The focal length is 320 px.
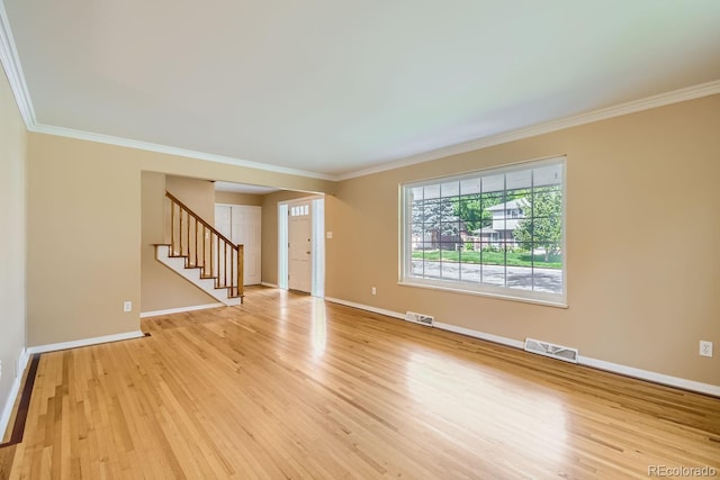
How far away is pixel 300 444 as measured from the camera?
1931 millimetres

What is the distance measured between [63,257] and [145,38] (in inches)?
115

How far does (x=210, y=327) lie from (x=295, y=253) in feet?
10.9

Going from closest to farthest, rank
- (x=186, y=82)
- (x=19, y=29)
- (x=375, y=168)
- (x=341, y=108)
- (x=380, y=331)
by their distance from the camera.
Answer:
(x=19, y=29) → (x=186, y=82) → (x=341, y=108) → (x=380, y=331) → (x=375, y=168)

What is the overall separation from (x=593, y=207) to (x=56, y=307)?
18.8 feet

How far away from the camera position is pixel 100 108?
9.70 ft

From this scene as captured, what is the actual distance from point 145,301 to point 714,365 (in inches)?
267

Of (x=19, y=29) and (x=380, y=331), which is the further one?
(x=380, y=331)

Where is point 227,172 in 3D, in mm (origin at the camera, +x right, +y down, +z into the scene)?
(-1975, -1008, 4758)

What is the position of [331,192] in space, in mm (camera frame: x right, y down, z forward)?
(-550, -906, 6109)

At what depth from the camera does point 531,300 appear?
3566 mm

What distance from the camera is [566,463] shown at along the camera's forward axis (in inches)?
69.9

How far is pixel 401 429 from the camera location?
2.08 meters

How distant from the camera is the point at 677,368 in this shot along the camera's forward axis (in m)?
2.69

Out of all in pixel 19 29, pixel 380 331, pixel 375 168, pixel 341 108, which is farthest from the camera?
pixel 375 168

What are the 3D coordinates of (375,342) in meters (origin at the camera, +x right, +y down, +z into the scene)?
(0.18, 1.24, 3.85)

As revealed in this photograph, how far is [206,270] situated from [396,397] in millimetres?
5066

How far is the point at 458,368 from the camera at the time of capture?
308 cm

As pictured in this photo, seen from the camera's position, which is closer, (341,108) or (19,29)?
(19,29)

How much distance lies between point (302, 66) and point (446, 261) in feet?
10.4

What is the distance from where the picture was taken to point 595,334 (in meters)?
3.11

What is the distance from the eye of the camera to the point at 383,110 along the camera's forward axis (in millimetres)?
3023
